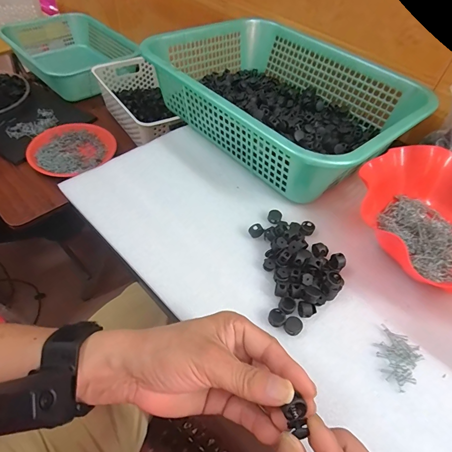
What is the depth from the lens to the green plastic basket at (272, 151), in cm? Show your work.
Edges: (139, 45), (383, 152)
Actual span parallel to the image plane ≈ 42.5 cm
Apparent span = √((383 − 139)² + (152 − 45)²) = 266 px
Focal length ≈ 320 px
Distance from the camera = focal length × actual span ÷ apparent span = 320 × 42.5 ÷ 266 = 51.1 cm
